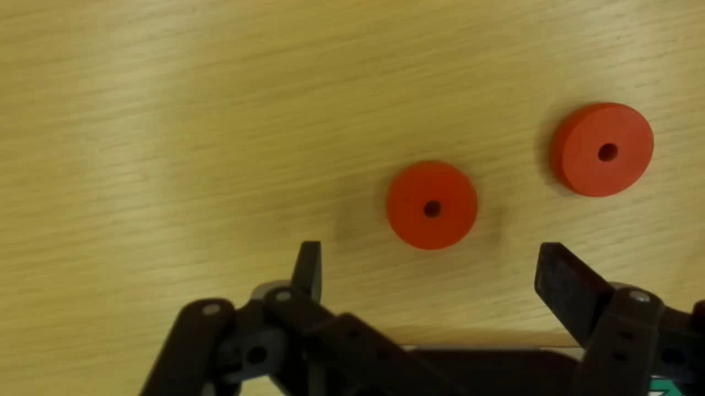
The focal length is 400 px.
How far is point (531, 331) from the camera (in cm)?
19.3
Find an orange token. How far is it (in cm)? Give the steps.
Position in the image: (432, 197)
Edge pixels: (386, 205), (477, 205)
Apparent size = 477 - 386 = 91 px
Physical size: about 3.6 cm
Depth = focal length * physical size / apparent size = 400 * 3.6 / 91 = 15.8 cm
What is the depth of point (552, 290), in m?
0.15
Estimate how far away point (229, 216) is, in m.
0.17
